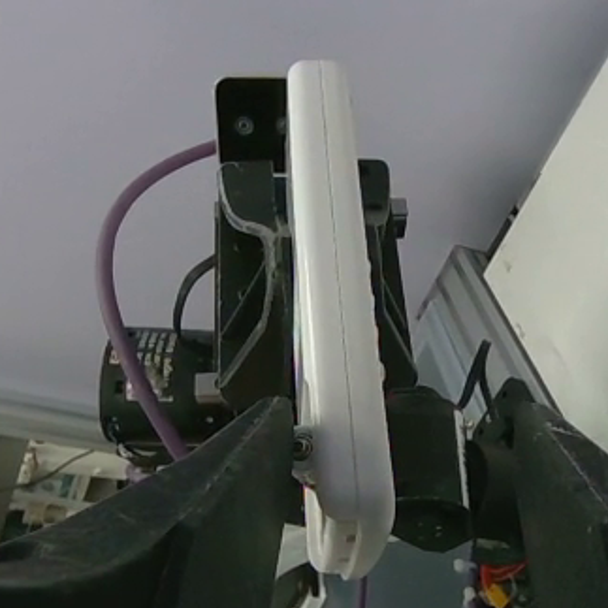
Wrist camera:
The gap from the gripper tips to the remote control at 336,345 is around 0.8 inches.
